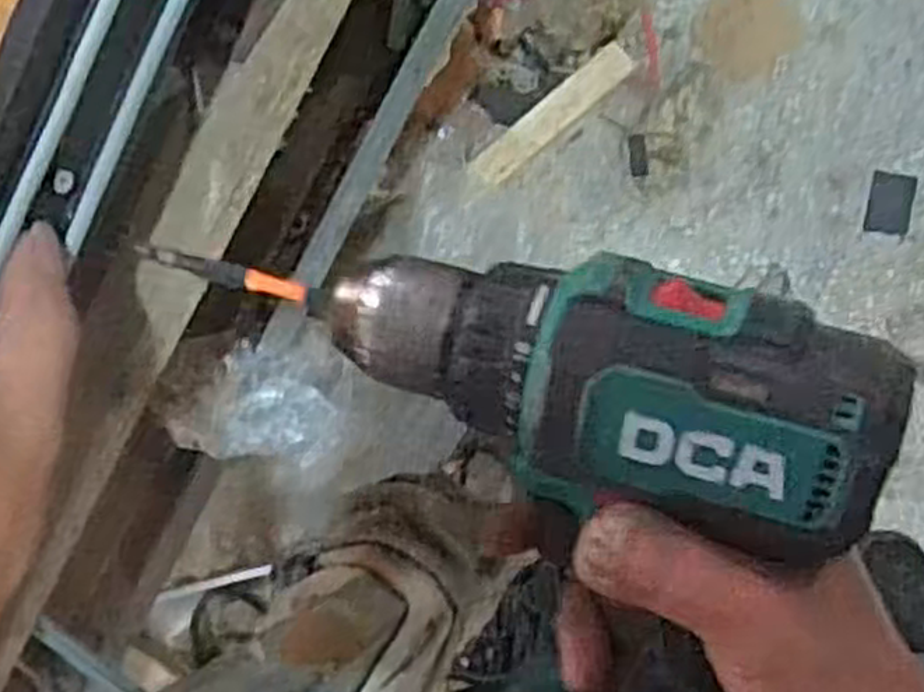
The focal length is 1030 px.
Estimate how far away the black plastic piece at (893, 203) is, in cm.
119.2
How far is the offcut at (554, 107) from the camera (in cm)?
121.2
